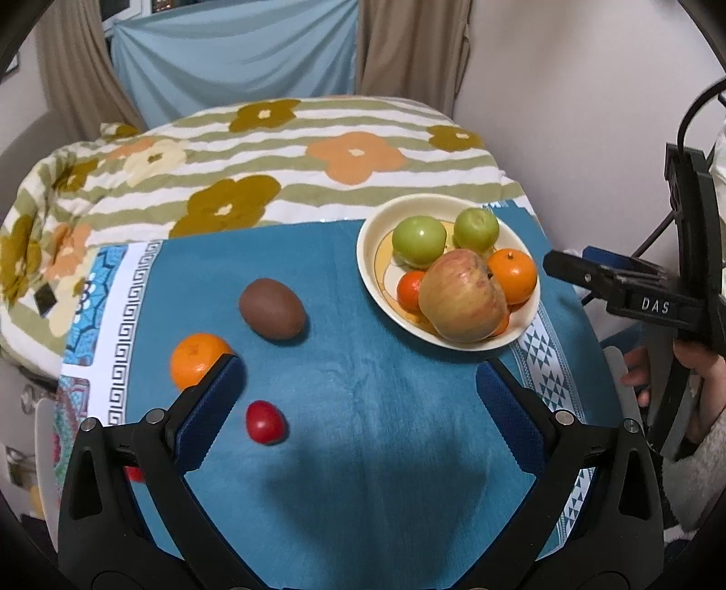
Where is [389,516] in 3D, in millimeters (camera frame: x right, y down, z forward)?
(22, 185, 156)

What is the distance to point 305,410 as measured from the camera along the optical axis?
0.206 meters

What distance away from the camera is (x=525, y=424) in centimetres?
6.5

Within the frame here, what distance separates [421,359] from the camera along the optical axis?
24.0cm

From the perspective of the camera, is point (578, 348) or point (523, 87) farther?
point (523, 87)

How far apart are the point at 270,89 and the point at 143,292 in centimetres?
136.7

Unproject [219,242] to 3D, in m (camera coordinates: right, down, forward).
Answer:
(-0.172, -0.043, 0.308)

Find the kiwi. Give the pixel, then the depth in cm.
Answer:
(272,309), 22.3 cm

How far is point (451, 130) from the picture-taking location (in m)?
0.913

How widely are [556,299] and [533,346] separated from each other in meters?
0.083

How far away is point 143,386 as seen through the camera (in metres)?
0.193

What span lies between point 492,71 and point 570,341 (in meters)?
1.175

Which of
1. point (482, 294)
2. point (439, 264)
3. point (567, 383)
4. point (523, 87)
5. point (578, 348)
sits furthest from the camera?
point (523, 87)

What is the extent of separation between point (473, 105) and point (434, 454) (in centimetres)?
137.4

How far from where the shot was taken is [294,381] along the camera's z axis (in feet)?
0.722

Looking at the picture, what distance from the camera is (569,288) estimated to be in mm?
291

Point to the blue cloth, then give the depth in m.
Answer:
(363, 431), 0.200 m

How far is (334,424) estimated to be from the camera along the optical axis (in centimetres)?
20.2

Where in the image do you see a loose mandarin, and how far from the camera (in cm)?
(199,359), 17.9 cm

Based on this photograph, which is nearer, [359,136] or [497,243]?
[497,243]
